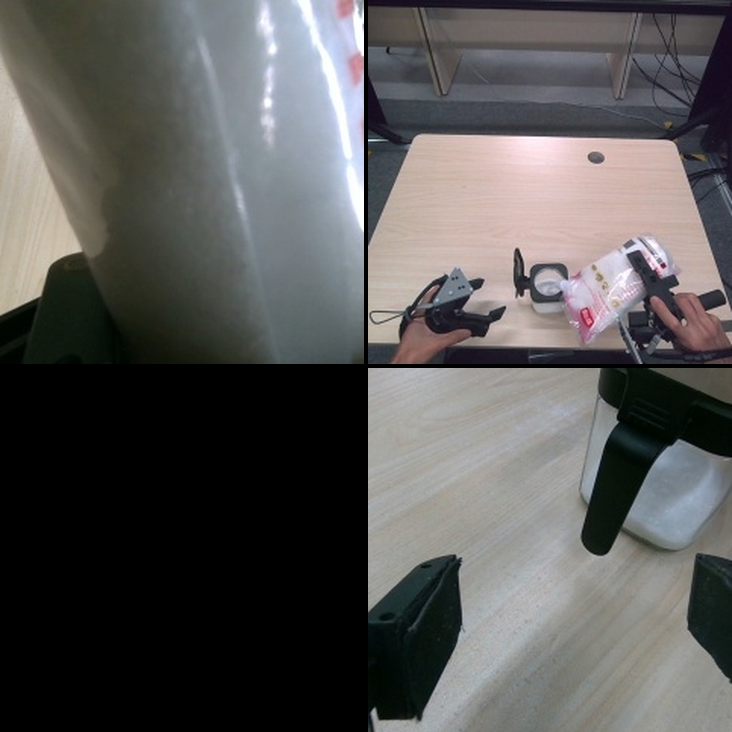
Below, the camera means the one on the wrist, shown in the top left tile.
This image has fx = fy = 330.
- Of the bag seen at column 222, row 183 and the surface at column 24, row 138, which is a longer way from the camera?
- That would be the surface at column 24, row 138.
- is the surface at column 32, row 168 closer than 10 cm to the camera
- no
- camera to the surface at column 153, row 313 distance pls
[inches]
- 2.4 in from the camera.
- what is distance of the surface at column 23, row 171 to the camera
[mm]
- 249 mm.
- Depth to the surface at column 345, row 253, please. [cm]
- Somewhere near 5.8 cm.
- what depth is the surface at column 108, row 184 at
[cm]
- I'd say 5.5 cm.
